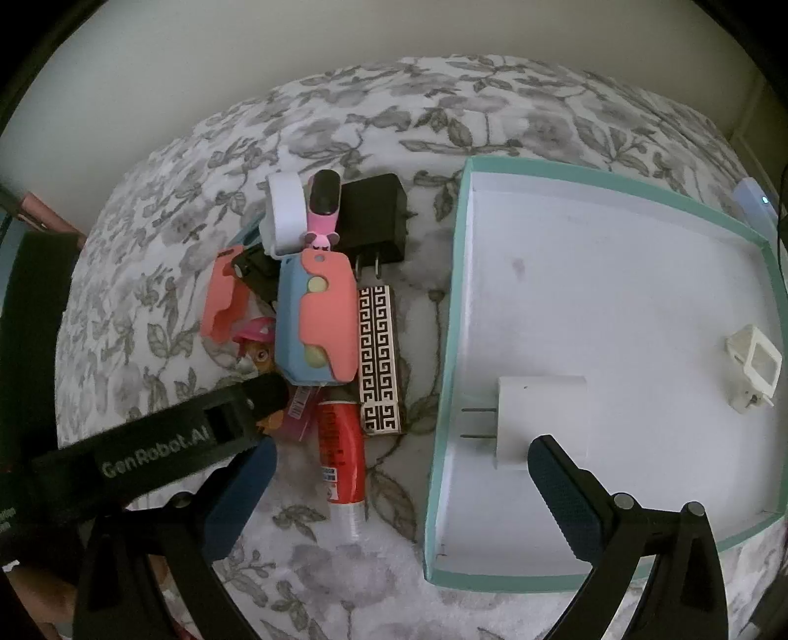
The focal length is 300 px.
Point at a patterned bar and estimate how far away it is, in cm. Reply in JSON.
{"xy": [379, 360], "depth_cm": 15.1}
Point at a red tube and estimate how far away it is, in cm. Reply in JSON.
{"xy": [342, 443], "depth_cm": 13.9}
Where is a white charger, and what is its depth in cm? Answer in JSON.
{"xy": [541, 414], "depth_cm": 11.5}
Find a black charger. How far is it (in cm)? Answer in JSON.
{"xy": [377, 221], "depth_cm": 16.0}
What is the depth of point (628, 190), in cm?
13.8
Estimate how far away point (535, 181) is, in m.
0.160
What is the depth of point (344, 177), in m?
0.208
